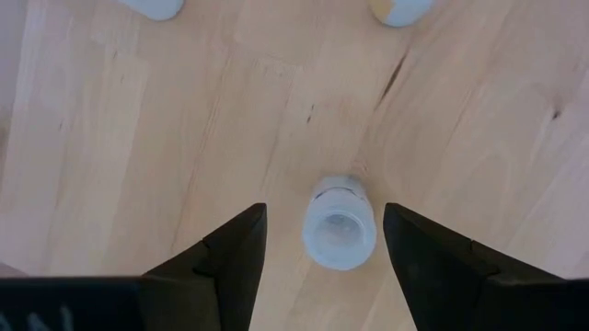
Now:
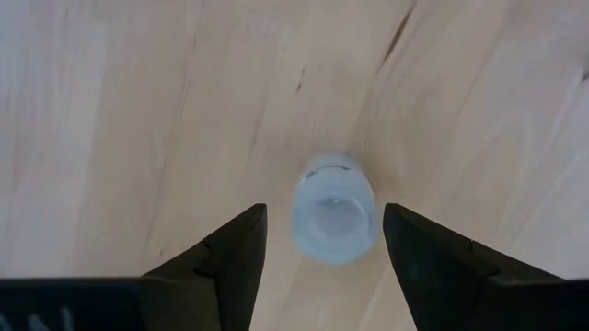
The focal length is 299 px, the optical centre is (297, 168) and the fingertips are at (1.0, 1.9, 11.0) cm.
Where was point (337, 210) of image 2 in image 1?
[342, 226]
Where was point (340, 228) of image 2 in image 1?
[344, 241]
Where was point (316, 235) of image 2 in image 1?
[324, 247]
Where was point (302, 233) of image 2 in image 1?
[312, 244]
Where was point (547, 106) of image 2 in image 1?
[524, 138]
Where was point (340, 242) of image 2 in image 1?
[344, 252]
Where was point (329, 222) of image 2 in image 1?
[335, 235]
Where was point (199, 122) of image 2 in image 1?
[222, 146]
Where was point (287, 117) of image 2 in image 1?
[298, 144]
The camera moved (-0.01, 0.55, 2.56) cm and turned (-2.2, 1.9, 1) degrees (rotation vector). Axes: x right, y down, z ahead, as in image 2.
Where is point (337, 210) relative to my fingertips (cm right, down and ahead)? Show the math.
In image 1: (342, 226)
Lens distortion: small
Corrected for the turn = (342, 226) rotated by (2.2, -1.9, -1) degrees = (333, 213)
Disparity in x = 333 − 337 = -4 px, too small to triangulate
Estimated depth ≈ 10.6 cm
Right of the camera = (x − centre x) × depth / focal length = (337 − 297) × 10.6 / 299 = 1.4 cm
Down from the camera = (y − centre y) × depth / focal length = (210 − 168) × 10.6 / 299 = 1.5 cm
From the fingertips = (right, down, depth) − fingertips = (1.4, 1.5, 10.6) − (1.0, 1.9, 11.0) = (0.4, -0.4, -0.4) cm
Would the fingertips close on that exact spot? yes
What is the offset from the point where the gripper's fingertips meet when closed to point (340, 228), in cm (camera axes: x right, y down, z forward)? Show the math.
In image 1: (344, 241)
Lens distortion: small
Corrected for the turn = (344, 241) rotated by (2.2, -1.9, -1) degrees = (335, 228)
Disparity in x = 335 − 340 = -5 px, too small to triangulate
Estimated depth ≈ 10.7 cm
Right of the camera = (x − centre x) × depth / focal length = (340 − 297) × 10.7 / 299 = 1.5 cm
Down from the camera = (y − centre y) × depth / focal length = (228 − 168) × 10.7 / 299 = 2.1 cm
From the fingertips = (right, down, depth) − fingertips = (1.5, 2.1, 10.7) − (1.0, 1.9, 11.0) = (0.5, 0.2, -0.3) cm
Would the fingertips close on that exact spot? yes
